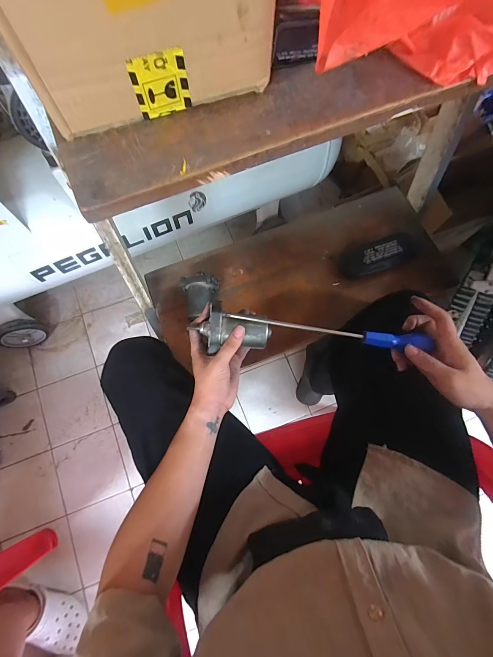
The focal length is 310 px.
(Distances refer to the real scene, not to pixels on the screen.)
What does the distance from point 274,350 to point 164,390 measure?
0.262 metres

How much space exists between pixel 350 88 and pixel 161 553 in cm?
52.6

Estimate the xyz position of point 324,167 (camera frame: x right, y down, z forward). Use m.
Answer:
(0.211, -0.433, 0.876)

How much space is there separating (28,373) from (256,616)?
1.002 metres

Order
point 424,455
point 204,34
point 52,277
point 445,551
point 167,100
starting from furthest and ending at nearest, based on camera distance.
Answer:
point 52,277 → point 424,455 → point 445,551 → point 167,100 → point 204,34

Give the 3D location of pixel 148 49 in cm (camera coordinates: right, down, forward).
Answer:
(-7.6, -21.3, 24.5)

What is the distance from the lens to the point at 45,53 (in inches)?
8.91

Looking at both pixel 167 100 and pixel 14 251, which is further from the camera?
pixel 14 251

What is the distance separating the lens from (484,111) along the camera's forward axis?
1.296 m

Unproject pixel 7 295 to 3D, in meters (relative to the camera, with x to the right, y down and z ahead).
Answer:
(-0.611, -0.080, 0.764)

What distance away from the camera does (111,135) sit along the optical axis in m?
0.291

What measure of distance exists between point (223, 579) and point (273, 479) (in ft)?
0.455

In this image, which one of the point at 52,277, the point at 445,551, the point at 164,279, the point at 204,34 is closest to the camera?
the point at 204,34

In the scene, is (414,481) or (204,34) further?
(414,481)

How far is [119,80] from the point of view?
25.7cm

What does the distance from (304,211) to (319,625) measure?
1.183m

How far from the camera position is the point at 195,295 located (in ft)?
1.972

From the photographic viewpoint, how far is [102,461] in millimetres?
910

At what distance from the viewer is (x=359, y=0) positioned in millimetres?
261

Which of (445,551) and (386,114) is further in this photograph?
(445,551)

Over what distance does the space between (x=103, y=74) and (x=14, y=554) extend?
96.9 cm

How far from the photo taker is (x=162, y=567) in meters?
0.334

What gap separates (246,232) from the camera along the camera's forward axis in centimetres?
114.8
